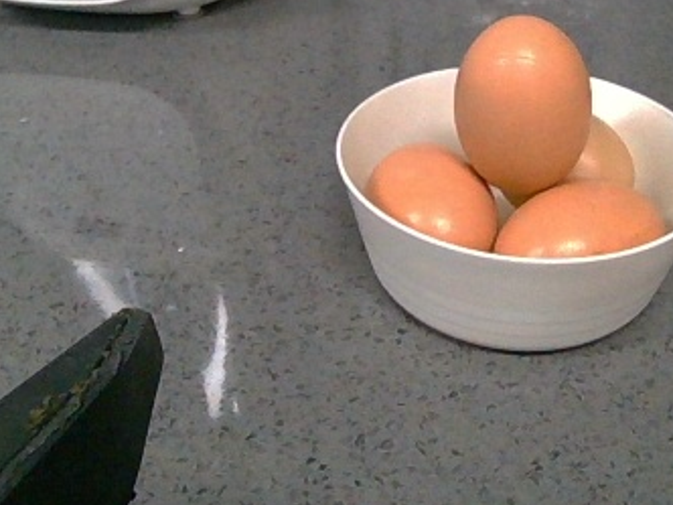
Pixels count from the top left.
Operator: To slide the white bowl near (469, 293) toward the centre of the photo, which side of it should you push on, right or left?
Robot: right
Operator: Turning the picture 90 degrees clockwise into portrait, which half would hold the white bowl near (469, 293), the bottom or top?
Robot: bottom
